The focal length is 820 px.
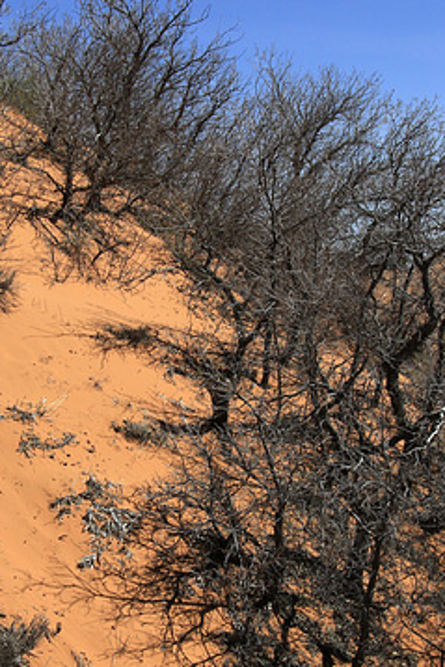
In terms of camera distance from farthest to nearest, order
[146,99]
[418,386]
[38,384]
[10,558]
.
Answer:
1. [146,99]
2. [418,386]
3. [38,384]
4. [10,558]

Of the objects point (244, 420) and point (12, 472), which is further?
point (244, 420)

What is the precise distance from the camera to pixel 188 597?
273 inches

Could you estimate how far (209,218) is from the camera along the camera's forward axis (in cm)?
1342

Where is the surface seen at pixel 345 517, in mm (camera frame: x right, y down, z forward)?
(1083, 1623, 7240)

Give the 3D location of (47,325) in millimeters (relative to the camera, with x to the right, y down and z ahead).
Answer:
(-2076, -100, 9605)

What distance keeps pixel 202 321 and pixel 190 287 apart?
2.59 feet

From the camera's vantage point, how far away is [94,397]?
8.79m

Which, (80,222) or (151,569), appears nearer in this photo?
(151,569)

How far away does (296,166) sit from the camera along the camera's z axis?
12.5 meters

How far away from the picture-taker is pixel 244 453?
7968mm

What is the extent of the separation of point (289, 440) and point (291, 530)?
0.96 meters

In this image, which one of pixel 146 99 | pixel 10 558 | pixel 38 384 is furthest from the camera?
pixel 146 99

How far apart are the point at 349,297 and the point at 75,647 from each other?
588 cm

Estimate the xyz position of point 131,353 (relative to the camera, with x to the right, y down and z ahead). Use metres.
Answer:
(-1.11, 0.24, 9.85)

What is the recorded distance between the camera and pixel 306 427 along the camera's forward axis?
27.1 ft

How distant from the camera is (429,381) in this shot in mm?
9540

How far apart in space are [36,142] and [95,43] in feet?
7.07

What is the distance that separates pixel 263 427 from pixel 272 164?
461cm

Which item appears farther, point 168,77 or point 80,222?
point 168,77

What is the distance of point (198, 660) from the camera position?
634 centimetres

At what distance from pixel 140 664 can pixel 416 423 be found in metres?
3.65

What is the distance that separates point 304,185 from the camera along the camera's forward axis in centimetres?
1149
